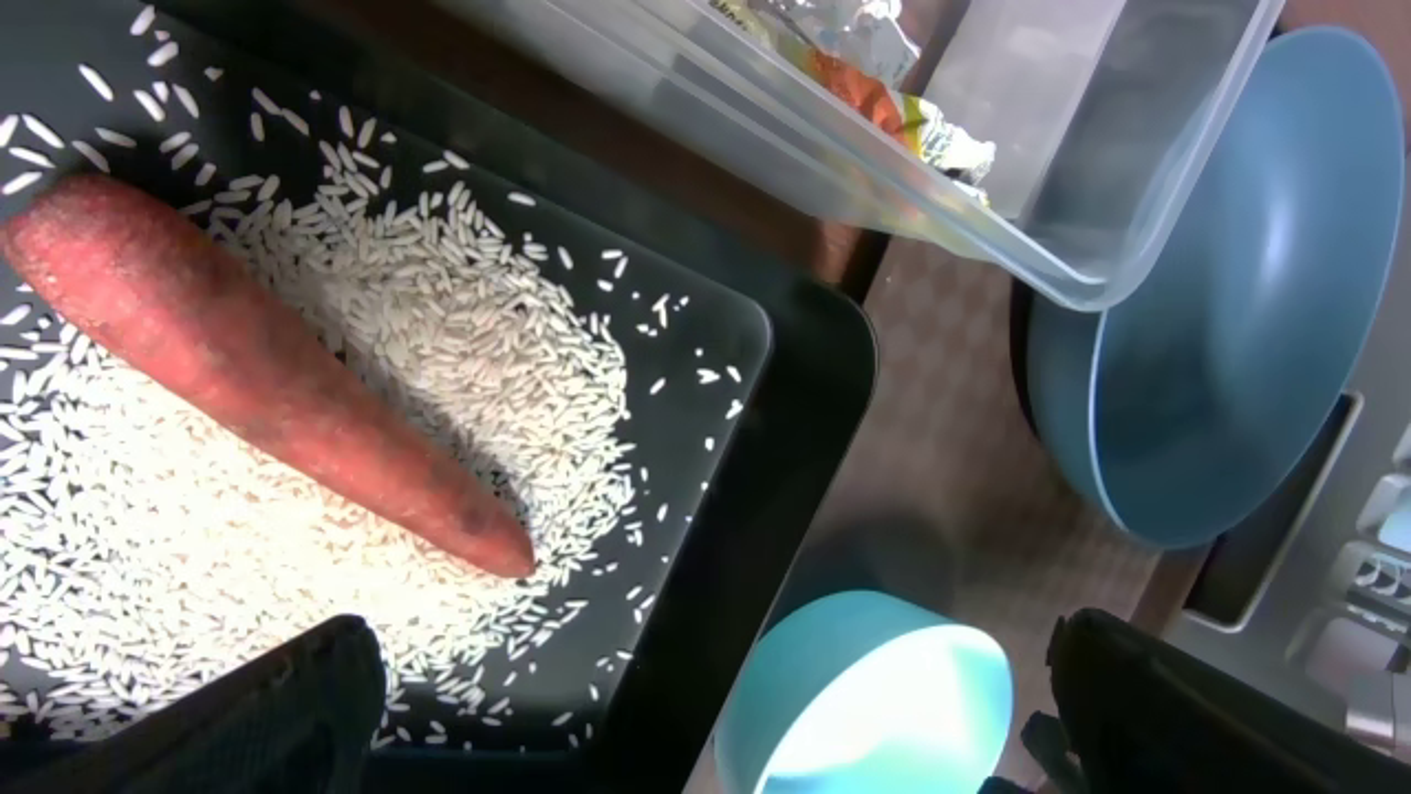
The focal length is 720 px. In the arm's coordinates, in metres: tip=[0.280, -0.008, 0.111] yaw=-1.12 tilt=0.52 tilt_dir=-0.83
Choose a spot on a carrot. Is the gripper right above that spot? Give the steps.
Carrot: pixel (104, 250)
Where the gripper would land: (498, 404)
Offset right in the image ~ -0.070 m
Offset up in the image ~ 0.047 m
Image right, in the arm's axes = (cos(yaw), sin(yaw)) = (cos(-1.12), sin(-1.12)) = (0.436, -0.900)
Image up, in the arm's axes = (-sin(yaw), cos(yaw)) = (0.900, 0.436)
Move = offset right * image right + offset up * image up = -0.070 * (0.436, -0.900) + 0.047 * (0.900, 0.436) = (0.012, 0.083) m
New position = tip + move = (0.280, -0.008) + (0.012, 0.083) = (0.292, 0.075) m
Length of the move = sqrt(0.012**2 + 0.083**2) = 0.084 m
Lined up (within 0.02 m)? 0.084 >= 0.02, so no
